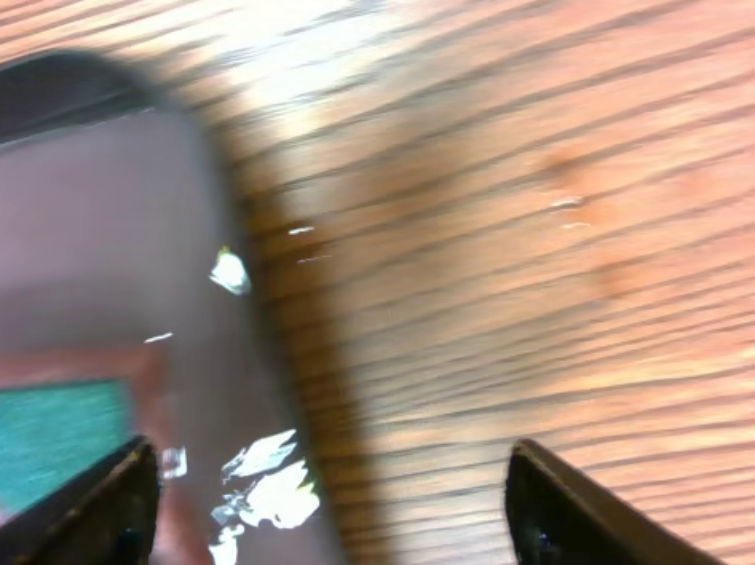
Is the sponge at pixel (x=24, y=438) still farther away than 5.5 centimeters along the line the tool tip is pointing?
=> no
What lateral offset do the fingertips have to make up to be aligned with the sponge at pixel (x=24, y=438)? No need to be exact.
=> Taken left-right from the claw, the sponge at pixel (x=24, y=438) is located 7 centimeters left.
